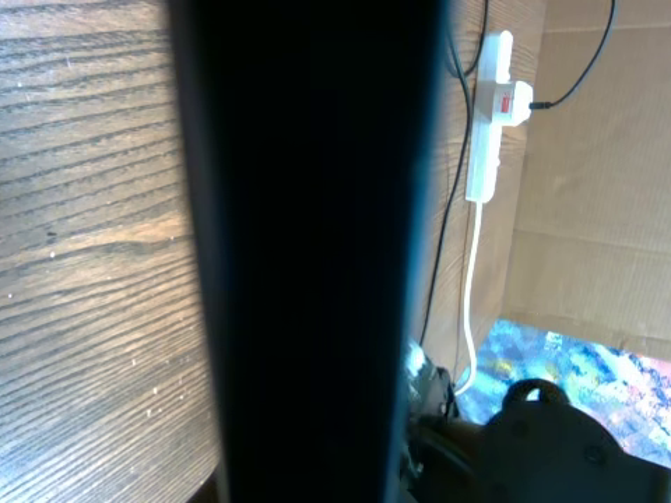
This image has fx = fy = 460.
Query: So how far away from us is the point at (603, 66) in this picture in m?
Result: It's 0.82 m away.
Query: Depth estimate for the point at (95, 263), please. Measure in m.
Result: Depth: 0.18 m.
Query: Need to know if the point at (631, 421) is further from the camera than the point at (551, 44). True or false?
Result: true
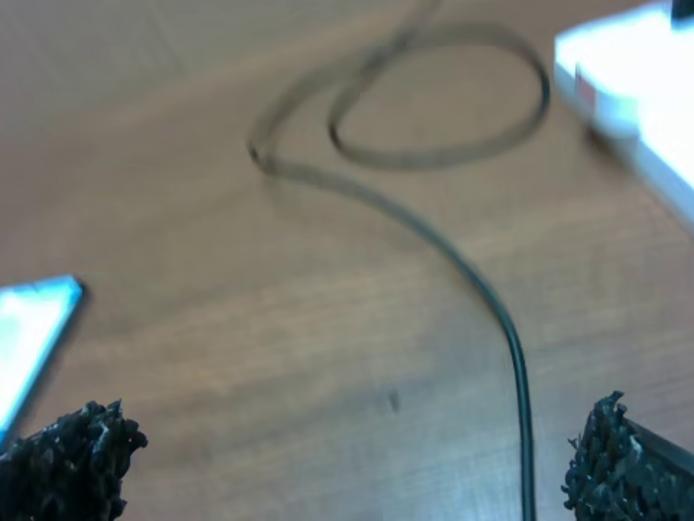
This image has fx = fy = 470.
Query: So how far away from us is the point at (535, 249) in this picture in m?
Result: It's 0.23 m away.
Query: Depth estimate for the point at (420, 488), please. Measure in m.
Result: Depth: 0.18 m.
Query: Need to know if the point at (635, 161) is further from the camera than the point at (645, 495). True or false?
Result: true
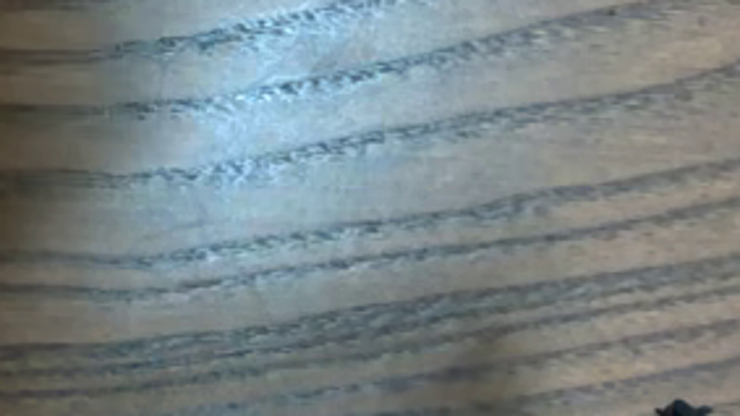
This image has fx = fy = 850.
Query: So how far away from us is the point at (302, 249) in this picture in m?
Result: It's 0.11 m away.
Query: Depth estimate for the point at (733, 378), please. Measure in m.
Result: Depth: 0.14 m.
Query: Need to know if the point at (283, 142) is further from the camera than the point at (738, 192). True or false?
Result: false
